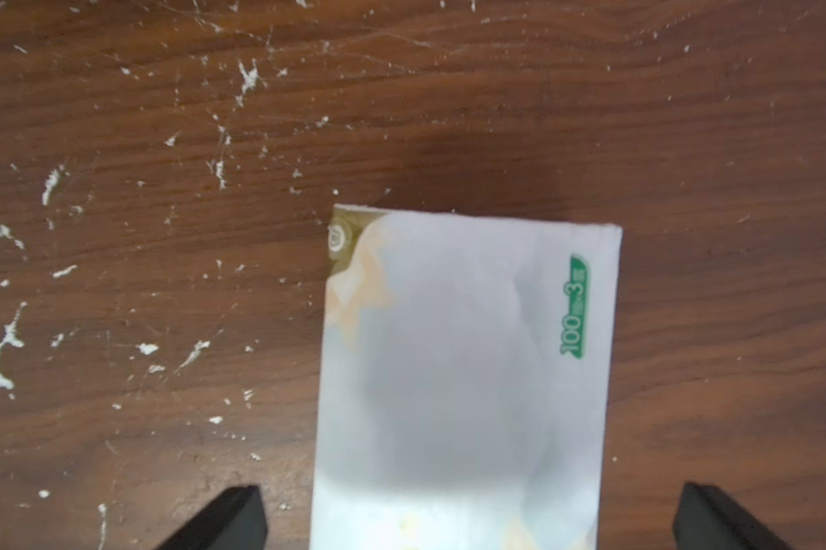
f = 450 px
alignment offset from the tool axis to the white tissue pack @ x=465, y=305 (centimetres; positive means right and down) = +0.4, -1.4
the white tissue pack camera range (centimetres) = 13.8
